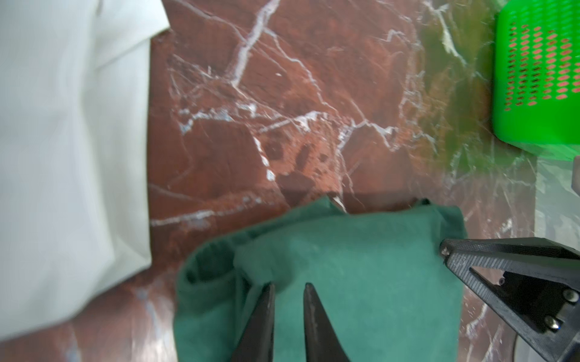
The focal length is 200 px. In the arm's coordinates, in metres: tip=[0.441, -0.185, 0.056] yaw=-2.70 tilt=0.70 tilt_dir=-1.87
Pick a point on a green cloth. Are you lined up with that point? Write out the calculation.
Green cloth: pixel (361, 266)
Spot straight below the gripper: (276, 288)
Offset right in the picture ≈ 0.063 m
Offset up in the picture ≈ -0.001 m
Picture right, in the arm's axes = (cos(yaw), sin(yaw)) = (cos(-2.70), sin(-2.70)) = (-0.904, -0.427)
Picture up, in the arm's axes = (-sin(yaw), cos(yaw)) = (0.427, -0.904)
Move = offset right × picture right + offset up × picture up = 0.063 × (-0.904, -0.427) + (-0.001) × (0.427, -0.904) = (-0.057, -0.026) m
New position = tip + move = (0.441, -0.185) + (-0.057, -0.026) = (0.384, -0.211) m
Distance to move = √((-0.057)² + (-0.026)²) = 0.063 m
Lined up (within 0.02 m)? 0.063 ≥ 0.02, so no
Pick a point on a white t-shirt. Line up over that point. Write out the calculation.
White t-shirt: pixel (62, 125)
Spot straight below the gripper: (276, 288)
Offset right in the picture ≈ -0.080 m
Offset up in the picture ≈ 0.068 m
Picture right, in the arm's axes = (cos(yaw), sin(yaw)) = (cos(-2.70), sin(-2.70)) = (-0.904, -0.427)
Picture up, in the arm's axes = (-sin(yaw), cos(yaw)) = (0.427, -0.904)
Move = offset right × picture right + offset up × picture up = -0.080 × (-0.904, -0.427) + 0.068 × (0.427, -0.904) = (0.101, -0.027) m
New position = tip + move = (0.441, -0.185) + (0.101, -0.027) = (0.542, -0.212) m
Distance to move = √(0.101² + (-0.027)²) = 0.105 m
Already lined up (within 0.02 m)? 0.105 ≥ 0.02, so no
